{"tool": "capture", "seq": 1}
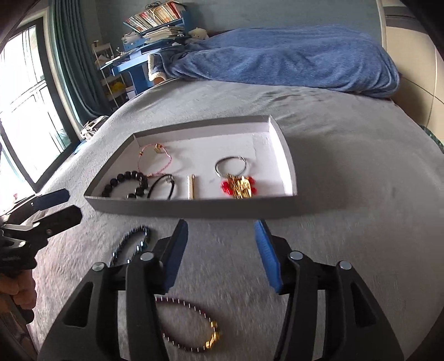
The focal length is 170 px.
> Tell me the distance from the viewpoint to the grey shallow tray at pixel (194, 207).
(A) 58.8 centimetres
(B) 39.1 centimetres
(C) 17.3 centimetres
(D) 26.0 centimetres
(C)
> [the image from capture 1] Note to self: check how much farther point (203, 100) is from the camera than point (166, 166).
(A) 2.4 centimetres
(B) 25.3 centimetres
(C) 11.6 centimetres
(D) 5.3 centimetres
(B)
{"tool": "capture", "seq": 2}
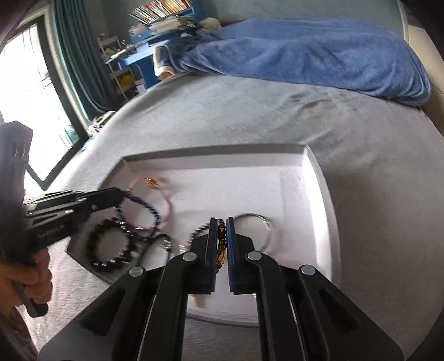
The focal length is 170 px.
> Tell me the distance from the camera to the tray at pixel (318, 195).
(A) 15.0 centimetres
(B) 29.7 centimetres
(A)
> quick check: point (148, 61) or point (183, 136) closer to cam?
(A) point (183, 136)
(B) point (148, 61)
(A)
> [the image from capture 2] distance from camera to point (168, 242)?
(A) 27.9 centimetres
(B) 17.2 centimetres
(B)
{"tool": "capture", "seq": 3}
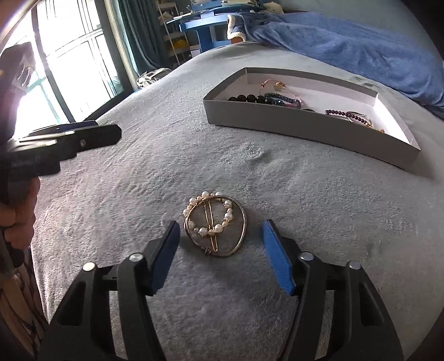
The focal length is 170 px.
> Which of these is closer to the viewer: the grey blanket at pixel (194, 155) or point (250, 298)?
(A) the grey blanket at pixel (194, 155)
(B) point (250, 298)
(B)
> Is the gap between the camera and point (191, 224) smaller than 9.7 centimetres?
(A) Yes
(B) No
(B)
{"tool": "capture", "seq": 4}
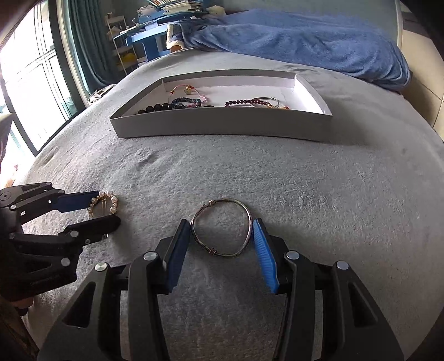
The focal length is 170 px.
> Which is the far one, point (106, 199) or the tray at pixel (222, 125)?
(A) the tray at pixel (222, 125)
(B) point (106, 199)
(A)
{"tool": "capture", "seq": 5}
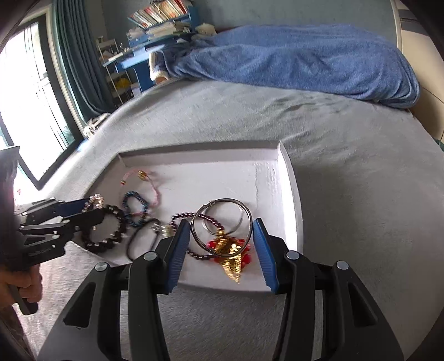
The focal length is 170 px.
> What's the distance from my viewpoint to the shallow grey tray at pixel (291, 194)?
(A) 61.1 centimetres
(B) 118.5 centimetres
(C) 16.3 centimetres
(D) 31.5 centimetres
(C)
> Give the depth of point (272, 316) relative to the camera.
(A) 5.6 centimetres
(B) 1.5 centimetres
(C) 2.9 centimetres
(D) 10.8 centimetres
(D)
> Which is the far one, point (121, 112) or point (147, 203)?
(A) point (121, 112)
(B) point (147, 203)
(A)
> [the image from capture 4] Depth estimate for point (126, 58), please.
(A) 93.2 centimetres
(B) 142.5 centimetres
(B)
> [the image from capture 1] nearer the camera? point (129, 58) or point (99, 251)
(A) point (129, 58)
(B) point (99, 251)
(B)
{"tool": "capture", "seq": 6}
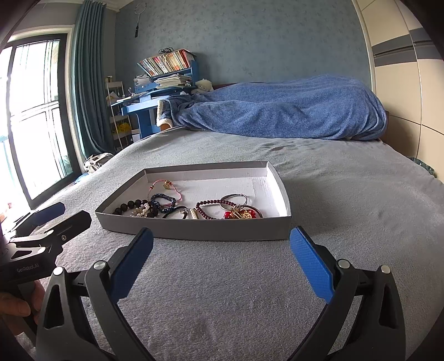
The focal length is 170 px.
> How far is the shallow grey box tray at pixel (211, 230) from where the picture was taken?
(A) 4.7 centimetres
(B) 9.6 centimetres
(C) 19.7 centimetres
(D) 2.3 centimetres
(C)
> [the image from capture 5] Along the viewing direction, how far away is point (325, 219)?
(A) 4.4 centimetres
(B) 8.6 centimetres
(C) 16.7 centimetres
(C)
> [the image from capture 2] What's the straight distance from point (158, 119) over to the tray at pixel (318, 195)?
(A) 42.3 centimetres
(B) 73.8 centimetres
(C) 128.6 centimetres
(A)
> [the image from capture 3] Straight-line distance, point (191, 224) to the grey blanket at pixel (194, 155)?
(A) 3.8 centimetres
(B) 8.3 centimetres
(B)
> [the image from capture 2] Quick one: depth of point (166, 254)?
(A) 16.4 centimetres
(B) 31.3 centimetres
(A)
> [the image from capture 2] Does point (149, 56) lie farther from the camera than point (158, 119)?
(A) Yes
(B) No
(A)
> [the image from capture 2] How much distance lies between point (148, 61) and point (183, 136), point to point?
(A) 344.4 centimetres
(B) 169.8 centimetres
(B)
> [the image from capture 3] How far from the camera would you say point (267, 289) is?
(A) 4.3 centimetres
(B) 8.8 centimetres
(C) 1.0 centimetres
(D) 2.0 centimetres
(B)
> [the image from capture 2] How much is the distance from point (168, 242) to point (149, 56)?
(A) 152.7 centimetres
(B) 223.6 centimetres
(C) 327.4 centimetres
(A)
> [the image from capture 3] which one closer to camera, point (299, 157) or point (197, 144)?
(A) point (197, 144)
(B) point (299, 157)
(B)
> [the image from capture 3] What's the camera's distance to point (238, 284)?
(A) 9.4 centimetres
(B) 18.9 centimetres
(A)
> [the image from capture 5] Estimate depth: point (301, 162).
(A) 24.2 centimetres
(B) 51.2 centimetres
(A)
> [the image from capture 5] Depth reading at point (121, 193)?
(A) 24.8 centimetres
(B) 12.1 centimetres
(A)
